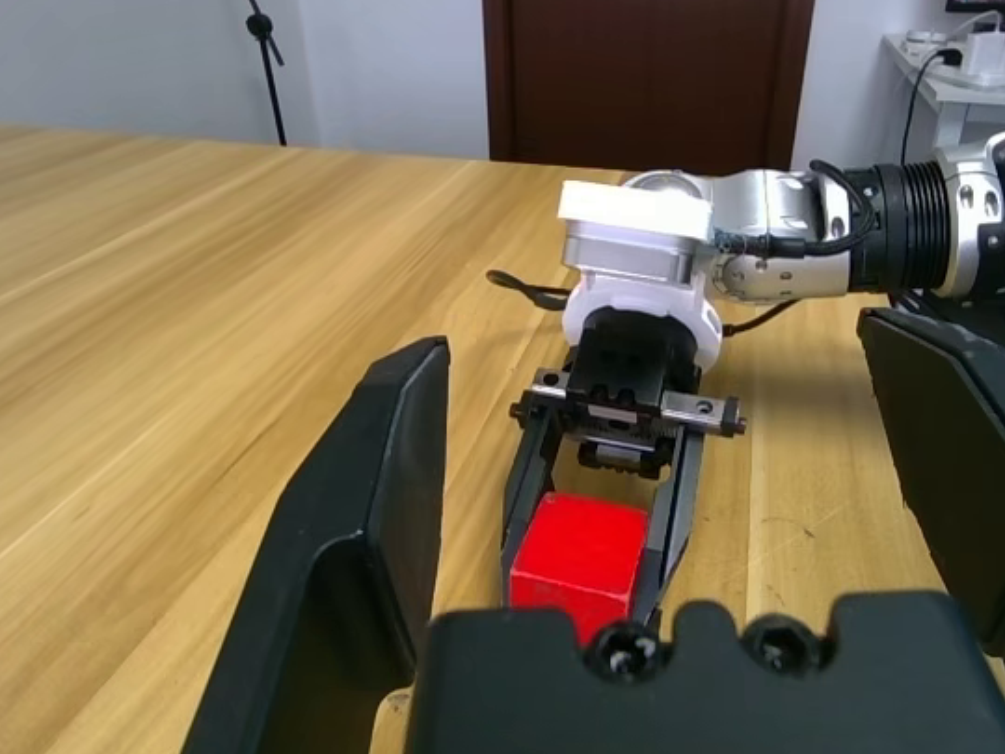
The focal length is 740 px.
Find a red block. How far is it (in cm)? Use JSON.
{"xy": [576, 565], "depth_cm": 24.2}
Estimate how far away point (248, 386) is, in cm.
40.8
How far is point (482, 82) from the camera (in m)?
1.953
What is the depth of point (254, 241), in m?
0.586
